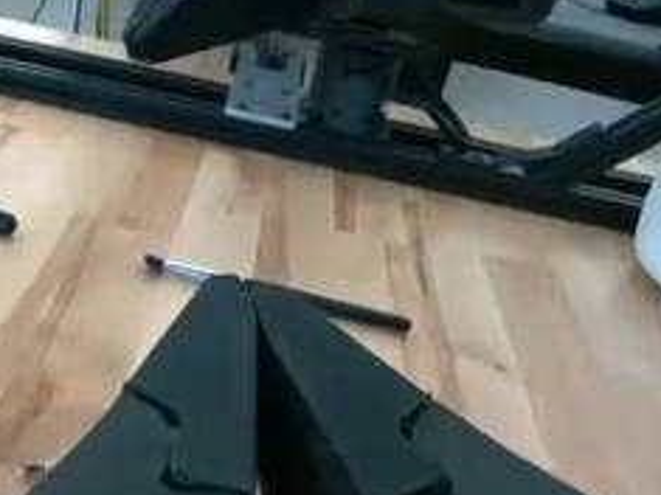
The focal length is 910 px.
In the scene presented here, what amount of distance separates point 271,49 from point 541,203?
0.23m

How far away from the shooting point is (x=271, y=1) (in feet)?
0.97

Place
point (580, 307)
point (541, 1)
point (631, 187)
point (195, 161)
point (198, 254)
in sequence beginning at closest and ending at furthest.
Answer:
point (541, 1) → point (198, 254) → point (580, 307) → point (195, 161) → point (631, 187)

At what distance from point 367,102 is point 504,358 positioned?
0.23 meters

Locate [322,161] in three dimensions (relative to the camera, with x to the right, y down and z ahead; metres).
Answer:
(-0.007, -0.058, 0.618)

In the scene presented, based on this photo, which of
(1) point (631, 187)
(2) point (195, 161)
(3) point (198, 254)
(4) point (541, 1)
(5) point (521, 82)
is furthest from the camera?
(5) point (521, 82)

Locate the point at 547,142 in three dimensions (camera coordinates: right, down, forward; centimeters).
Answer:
(16.4, -8.4, 73.7)

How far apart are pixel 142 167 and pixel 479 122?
30.6 cm

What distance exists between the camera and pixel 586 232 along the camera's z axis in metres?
0.63

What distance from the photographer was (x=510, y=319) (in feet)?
1.63

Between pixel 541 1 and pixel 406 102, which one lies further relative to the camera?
pixel 406 102

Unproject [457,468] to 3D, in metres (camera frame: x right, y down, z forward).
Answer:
(0.008, 0.015, 0.068)

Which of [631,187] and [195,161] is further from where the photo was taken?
[631,187]

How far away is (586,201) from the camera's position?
0.63m

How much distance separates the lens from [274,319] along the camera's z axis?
0.10m

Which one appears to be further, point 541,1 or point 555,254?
point 555,254

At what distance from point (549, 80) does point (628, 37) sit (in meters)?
0.09

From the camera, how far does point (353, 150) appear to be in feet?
2.02

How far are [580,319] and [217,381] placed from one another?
459mm

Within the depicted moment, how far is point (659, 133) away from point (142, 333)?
1.231 feet

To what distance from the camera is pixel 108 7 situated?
1.12 metres

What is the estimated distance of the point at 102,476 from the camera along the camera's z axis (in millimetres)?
62

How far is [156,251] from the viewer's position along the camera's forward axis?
460mm
